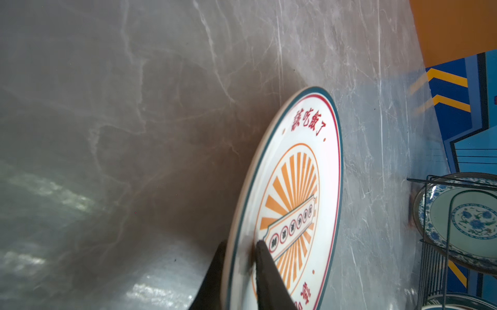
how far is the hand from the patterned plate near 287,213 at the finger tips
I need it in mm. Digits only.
50
